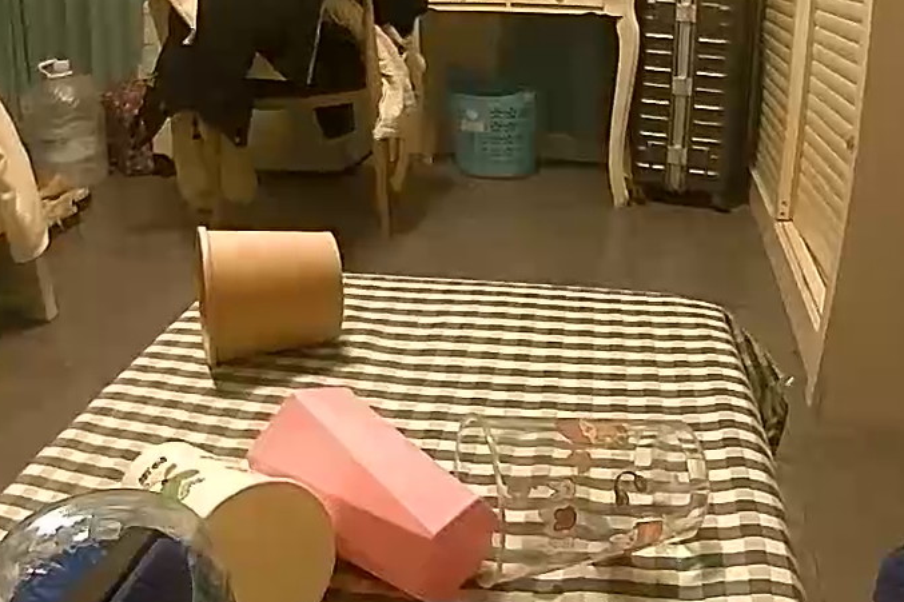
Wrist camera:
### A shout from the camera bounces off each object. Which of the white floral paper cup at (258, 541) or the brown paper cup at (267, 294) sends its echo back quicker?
The white floral paper cup.

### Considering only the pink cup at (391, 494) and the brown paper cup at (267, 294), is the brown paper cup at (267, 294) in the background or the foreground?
The background.

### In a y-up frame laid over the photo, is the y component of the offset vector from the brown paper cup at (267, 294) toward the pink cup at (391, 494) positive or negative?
Negative.

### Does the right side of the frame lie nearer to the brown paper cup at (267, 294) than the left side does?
No.

